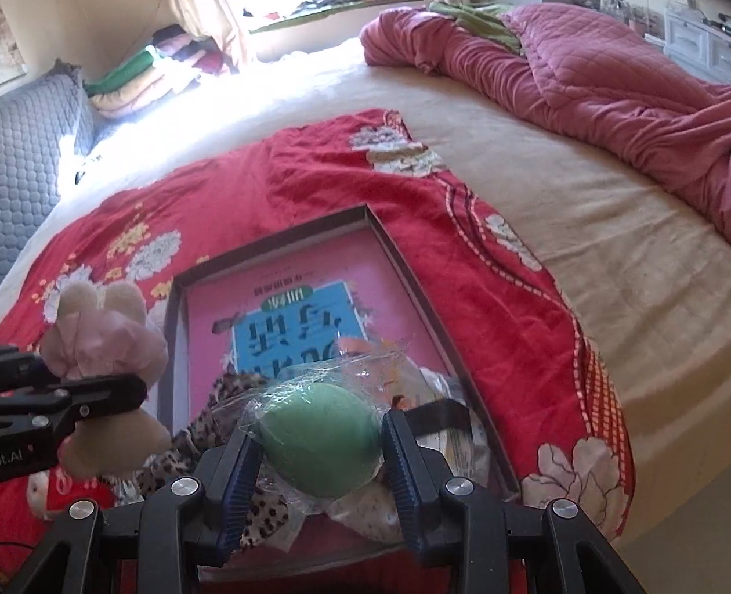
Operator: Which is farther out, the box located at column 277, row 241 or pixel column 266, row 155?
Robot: pixel column 266, row 155
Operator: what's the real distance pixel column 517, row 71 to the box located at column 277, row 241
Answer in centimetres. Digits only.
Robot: 59.3
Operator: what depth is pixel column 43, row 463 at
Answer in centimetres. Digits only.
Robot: 7.6
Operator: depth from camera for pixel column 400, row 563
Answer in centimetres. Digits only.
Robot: 18.1
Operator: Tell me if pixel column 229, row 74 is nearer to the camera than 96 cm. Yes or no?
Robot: no
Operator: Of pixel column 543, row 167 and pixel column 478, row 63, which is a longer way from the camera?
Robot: pixel column 478, row 63
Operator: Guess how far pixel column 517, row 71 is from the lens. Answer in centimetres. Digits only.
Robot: 56.1
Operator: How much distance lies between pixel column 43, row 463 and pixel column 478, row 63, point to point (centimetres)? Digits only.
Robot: 86.0
